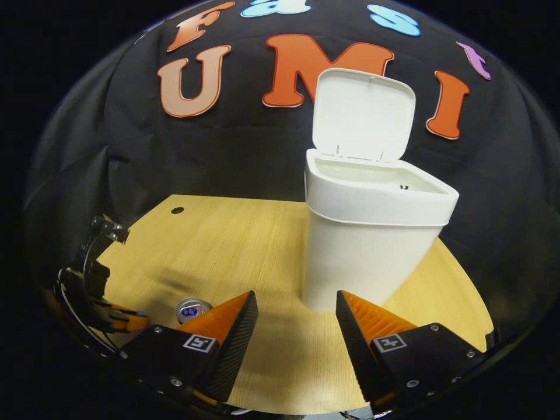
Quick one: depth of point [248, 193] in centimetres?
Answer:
It's 68.8 centimetres away.
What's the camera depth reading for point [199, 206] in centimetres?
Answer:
About 68.5 centimetres.
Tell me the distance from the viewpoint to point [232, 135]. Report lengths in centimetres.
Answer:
It's about 54.0 centimetres away.
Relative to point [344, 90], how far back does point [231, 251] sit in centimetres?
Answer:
24.1 centimetres behind.
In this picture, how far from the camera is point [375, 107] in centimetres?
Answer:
Depth: 24.9 centimetres.
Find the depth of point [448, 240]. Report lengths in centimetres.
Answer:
It's roughly 56.2 centimetres from the lens.
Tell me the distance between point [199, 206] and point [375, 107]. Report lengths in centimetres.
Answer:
Looks like 67.4 centimetres.
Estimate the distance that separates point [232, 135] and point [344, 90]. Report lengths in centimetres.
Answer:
Around 39.5 centimetres.
